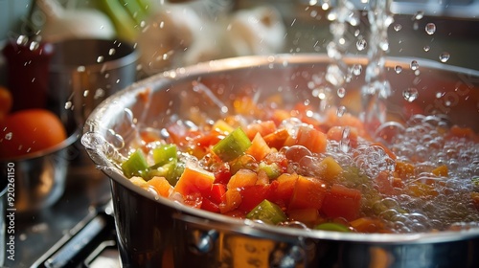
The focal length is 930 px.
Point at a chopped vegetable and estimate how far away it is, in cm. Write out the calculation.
Pixel: (232, 145)
Edges: (216, 154), (247, 136)
Span in pixels = √((247 - 216)² + (154 - 136)²) = 36 px
Real span ≈ 1.9 cm
Depth = focal length · real span / span in pixels = 930 · 1.9 / 36 = 49.1 cm
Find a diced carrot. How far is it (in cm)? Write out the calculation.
Pixel: (194, 182)
Edges: (174, 186), (214, 179)
Span in pixels = √((214 - 174)² + (186 - 179)²) = 41 px
Real span ≈ 1.9 cm
Depth = focal length · real span / span in pixels = 930 · 1.9 / 41 = 43.1 cm
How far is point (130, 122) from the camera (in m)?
0.525
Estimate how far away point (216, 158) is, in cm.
48.4
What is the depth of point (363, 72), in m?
0.602
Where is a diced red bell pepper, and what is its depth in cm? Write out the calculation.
Pixel: (342, 202)
Edges: (324, 201), (360, 204)
Span in pixels = √((360 - 324)² + (204 - 201)²) = 36 px
Real span ≈ 1.7 cm
Depth = focal length · real span / span in pixels = 930 · 1.7 / 36 = 43.9 cm
